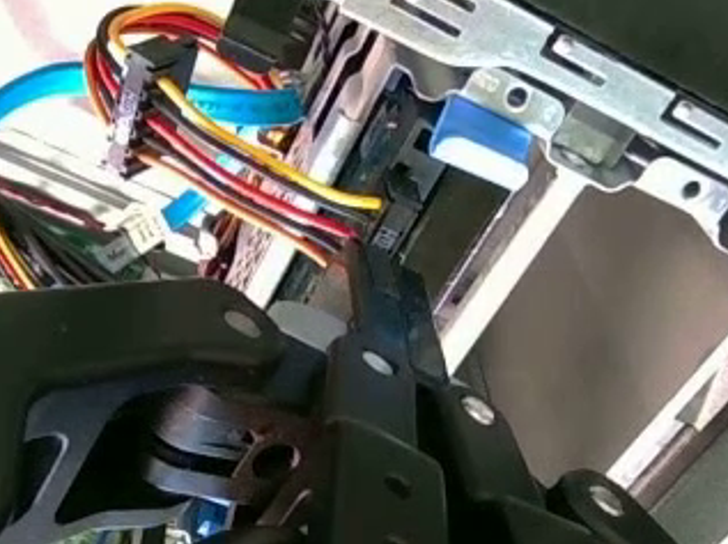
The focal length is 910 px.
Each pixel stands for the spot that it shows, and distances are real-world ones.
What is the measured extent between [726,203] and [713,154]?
0.018m

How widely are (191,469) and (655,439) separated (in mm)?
105

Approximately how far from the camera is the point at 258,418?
11.1 centimetres

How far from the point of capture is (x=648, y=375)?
0.221m

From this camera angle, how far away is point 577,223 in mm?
297

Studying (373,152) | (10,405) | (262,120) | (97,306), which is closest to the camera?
(10,405)

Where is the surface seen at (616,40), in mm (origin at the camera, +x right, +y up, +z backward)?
(36, 33, -136)

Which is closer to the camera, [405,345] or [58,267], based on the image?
[405,345]

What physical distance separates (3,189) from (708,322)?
234 millimetres

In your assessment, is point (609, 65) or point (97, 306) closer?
point (97, 306)

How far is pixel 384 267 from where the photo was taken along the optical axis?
0.510ft

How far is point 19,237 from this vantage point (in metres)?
0.265

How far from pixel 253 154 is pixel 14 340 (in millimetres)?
79

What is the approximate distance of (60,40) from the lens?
0.999 ft

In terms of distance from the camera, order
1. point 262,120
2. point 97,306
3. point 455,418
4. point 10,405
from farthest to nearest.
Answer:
point 262,120
point 455,418
point 97,306
point 10,405

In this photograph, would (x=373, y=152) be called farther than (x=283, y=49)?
Yes

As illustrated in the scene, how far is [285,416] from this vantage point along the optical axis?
0.367 feet

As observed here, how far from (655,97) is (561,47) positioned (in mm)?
17

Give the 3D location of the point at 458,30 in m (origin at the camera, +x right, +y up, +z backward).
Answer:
(0.014, 0.035, -0.138)

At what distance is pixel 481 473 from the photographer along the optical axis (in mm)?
110

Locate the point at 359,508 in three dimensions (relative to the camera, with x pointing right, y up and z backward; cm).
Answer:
(0.0, -2.3, -8.5)

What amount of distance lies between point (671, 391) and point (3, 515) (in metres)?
0.139

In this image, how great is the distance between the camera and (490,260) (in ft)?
0.579
